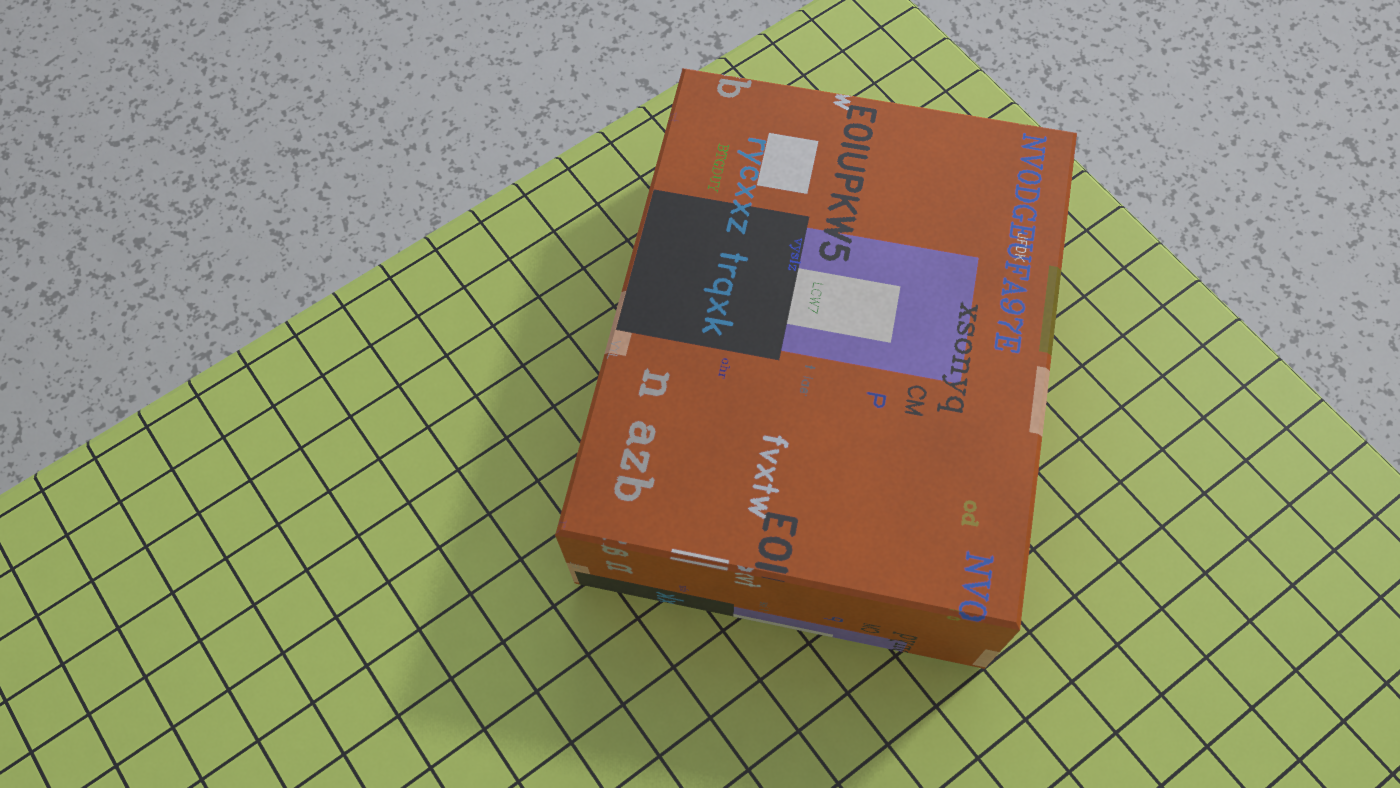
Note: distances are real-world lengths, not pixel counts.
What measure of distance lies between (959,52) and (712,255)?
0.272 feet

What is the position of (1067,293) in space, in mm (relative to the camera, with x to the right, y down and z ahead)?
(66, -18, 225)

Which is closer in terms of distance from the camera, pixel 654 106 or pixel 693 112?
pixel 693 112

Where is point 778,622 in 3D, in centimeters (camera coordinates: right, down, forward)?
(1.2, 3.6, 19.8)

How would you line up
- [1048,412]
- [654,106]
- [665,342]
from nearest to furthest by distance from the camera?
[665,342], [1048,412], [654,106]

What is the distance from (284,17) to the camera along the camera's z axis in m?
1.121

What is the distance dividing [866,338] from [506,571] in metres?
0.070

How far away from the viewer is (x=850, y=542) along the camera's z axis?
178 mm

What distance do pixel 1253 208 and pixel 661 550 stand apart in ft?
3.205

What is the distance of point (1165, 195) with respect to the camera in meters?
1.031

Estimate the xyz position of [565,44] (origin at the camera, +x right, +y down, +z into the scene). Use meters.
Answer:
(-0.118, -0.307, 1.104)

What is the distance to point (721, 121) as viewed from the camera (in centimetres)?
20.8

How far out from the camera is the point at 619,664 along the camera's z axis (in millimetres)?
199

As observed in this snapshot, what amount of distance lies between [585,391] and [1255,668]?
11.8 cm

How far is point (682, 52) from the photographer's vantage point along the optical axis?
3.602 feet

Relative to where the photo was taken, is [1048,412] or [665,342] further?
[1048,412]

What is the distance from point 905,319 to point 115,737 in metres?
0.139

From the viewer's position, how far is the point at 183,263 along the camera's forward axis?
1020 mm

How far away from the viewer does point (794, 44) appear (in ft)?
0.814

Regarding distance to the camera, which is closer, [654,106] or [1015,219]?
[1015,219]

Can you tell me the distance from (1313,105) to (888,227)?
101.8 centimetres

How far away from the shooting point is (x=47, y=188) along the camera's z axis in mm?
1052

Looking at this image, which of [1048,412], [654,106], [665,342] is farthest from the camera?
[654,106]
